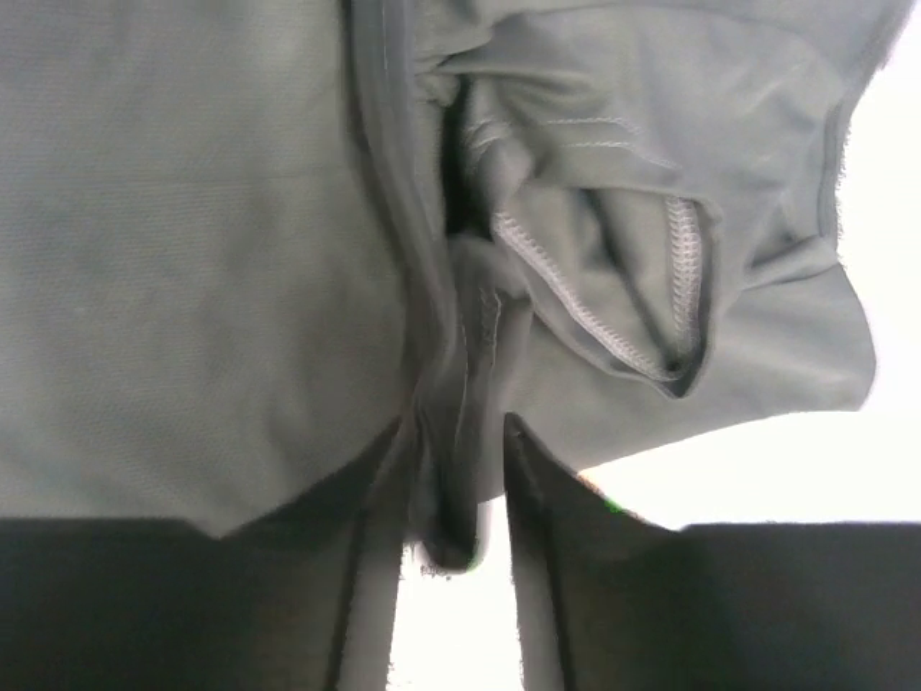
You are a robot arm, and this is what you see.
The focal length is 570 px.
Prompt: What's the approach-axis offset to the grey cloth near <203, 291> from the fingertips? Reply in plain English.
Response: Around 3.4 centimetres to go.

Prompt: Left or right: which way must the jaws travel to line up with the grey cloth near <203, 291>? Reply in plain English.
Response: Left, judging by the image.

